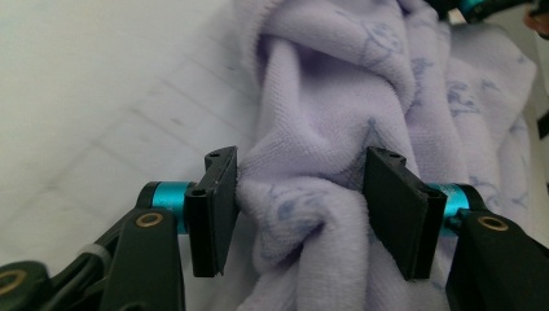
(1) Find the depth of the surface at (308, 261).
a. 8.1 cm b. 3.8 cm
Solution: a
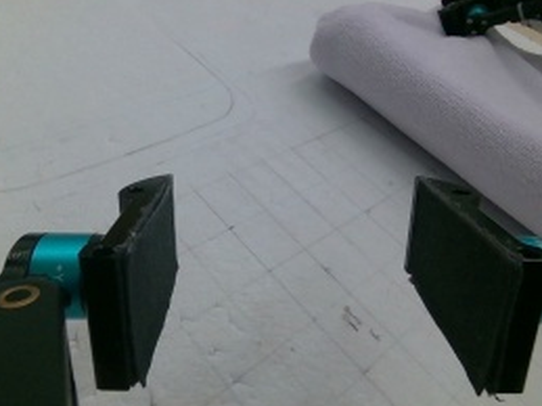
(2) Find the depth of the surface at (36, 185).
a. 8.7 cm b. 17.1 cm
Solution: b
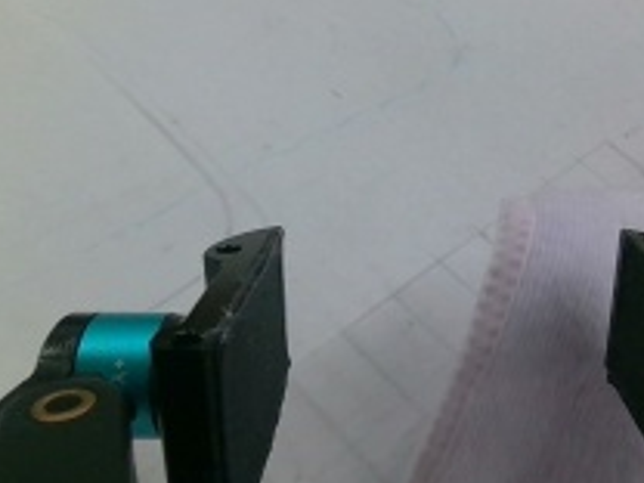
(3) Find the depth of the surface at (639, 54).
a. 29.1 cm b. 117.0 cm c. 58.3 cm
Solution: a
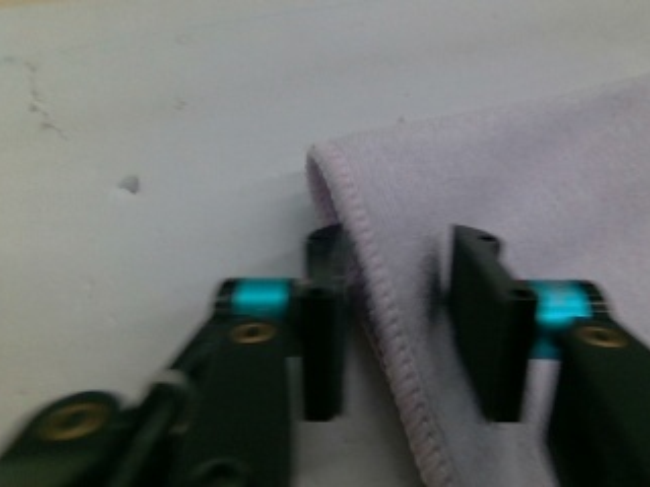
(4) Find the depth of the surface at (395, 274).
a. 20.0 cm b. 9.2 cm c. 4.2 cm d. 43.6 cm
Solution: b
